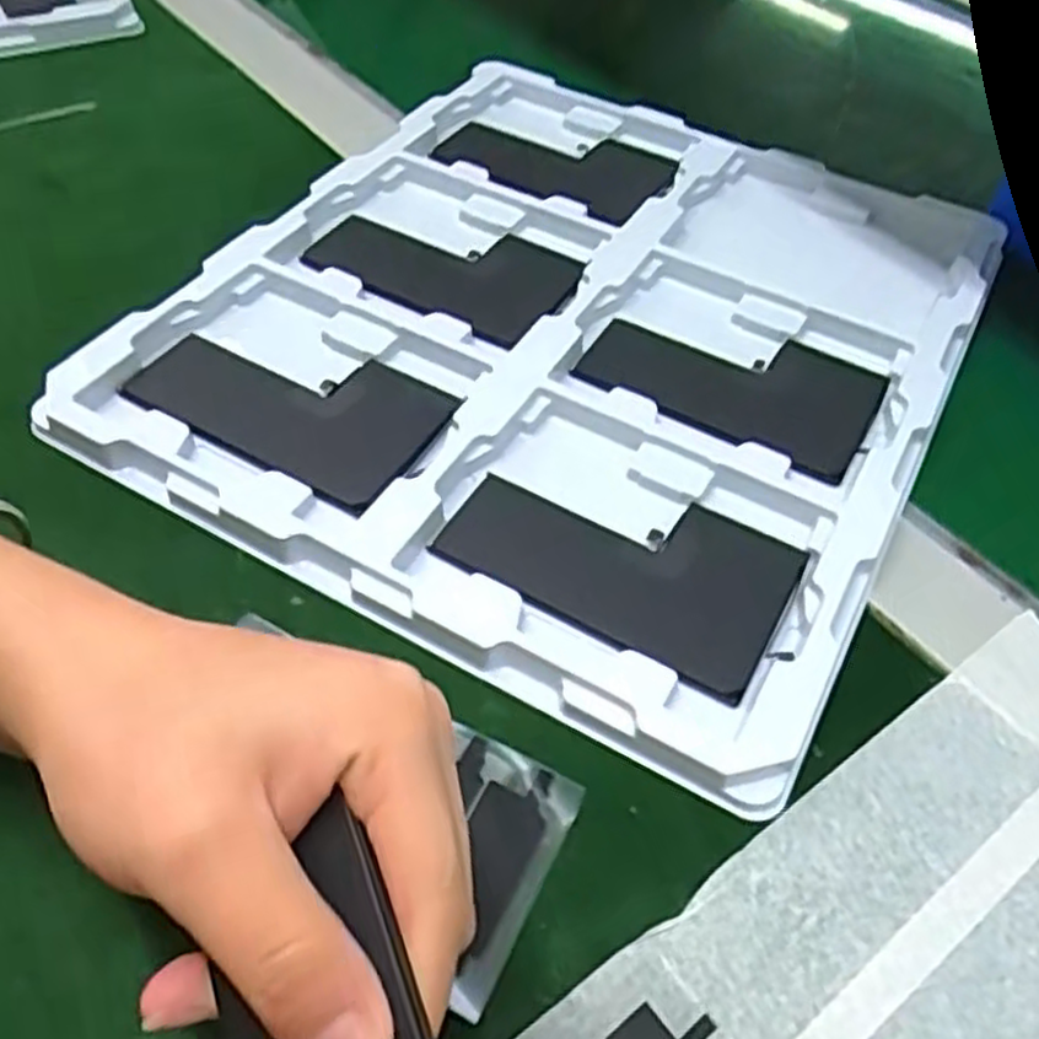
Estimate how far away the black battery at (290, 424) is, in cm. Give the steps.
Endpoints: (178, 342), (415, 461)
Actual span: about 9.7 cm
Apparent span = sqrt((415 - 178)^2 + (461 - 342)^2) = 265 px
Focal length: about 920 px
Depth = focal length * actual span / apparent span = 920 * 9.7 / 265 = 33.7 cm
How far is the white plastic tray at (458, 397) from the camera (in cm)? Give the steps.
Endpoints: (61, 359), (806, 757)
Actual span: about 34.1 cm
Apparent span = sqrt((806 - 61)^2 + (757 - 359)^2) = 845 px
Depth = focal length * actual span / apparent span = 920 * 34.1 / 845 = 37.1 cm
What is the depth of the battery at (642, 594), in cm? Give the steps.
Endpoints: (479, 485), (774, 632)
Actual span: about 10.8 cm
Apparent span = sqrt((774 - 479)^2 + (632 - 485)^2) = 330 px
Depth = focal length * actual span / apparent span = 920 * 10.8 / 330 = 30.1 cm
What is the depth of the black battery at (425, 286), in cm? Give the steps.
Endpoints: (342, 221), (558, 309)
Actual span: about 10.0 cm
Apparent span = sqrt((558 - 342)^2 + (309 - 221)^2) = 233 px
Depth = focal length * actual span / apparent span = 920 * 10.0 / 233 = 39.5 cm
